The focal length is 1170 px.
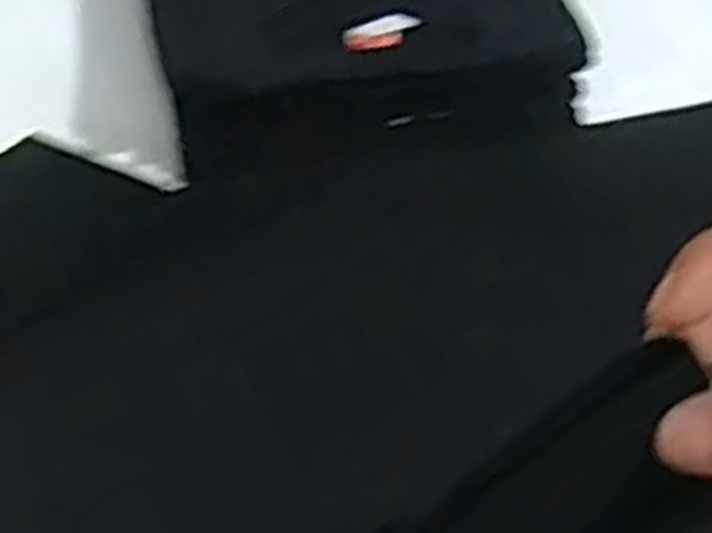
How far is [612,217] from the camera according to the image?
84.1 cm

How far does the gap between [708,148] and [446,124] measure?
0.638 ft

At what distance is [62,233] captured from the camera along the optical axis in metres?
0.752

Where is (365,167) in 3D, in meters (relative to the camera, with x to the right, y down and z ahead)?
(0.006, -0.069, 0.817)

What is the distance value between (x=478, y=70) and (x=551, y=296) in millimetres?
167

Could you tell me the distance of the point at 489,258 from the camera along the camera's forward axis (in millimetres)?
829

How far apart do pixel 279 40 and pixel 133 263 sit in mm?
189

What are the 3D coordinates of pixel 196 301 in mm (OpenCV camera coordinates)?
(-104, 23, 764)

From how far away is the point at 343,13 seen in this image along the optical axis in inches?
32.40

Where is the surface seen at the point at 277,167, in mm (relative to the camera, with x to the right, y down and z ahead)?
(-54, -68, 799)

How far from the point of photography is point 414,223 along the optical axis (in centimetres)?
82.1

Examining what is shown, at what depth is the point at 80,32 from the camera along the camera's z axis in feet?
2.738

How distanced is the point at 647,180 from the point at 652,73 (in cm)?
13.8

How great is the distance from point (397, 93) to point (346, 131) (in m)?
0.046

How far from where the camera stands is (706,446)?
1.036 feet

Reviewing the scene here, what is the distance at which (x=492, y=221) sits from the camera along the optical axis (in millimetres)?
832

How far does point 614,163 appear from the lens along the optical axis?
84.4 centimetres

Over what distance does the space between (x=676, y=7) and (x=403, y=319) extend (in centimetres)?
43.0
